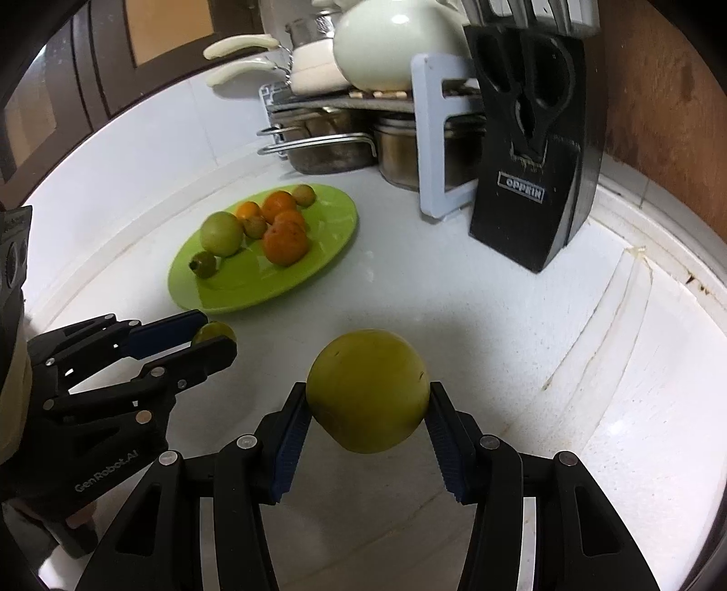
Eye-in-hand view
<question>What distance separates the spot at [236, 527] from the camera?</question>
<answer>42 mm</answer>
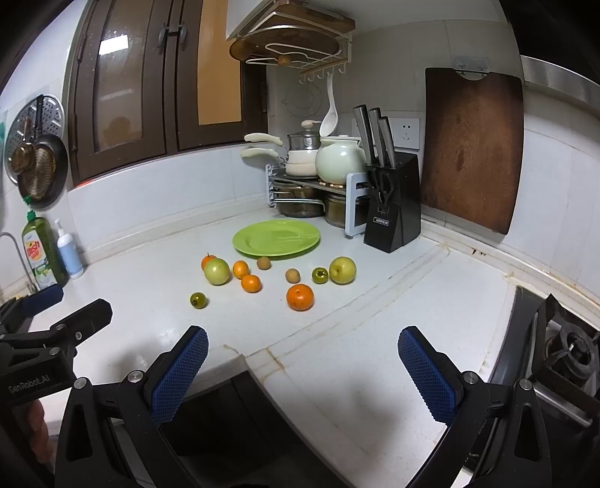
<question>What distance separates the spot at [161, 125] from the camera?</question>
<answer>573 mm</answer>
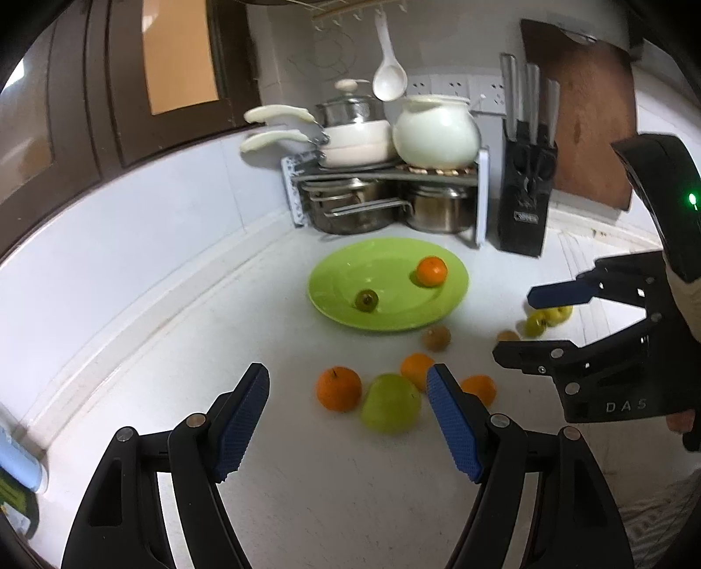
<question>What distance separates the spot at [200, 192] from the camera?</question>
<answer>395 mm</answer>
